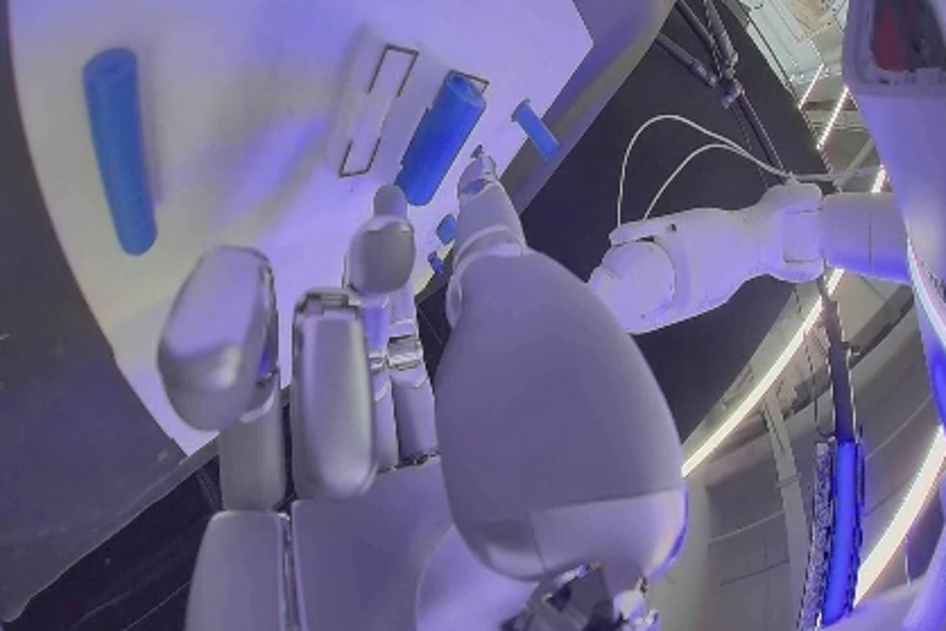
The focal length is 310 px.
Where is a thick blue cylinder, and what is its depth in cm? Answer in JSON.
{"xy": [458, 107], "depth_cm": 14.0}
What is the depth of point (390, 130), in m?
0.139
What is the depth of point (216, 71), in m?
0.069
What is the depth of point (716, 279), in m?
0.301
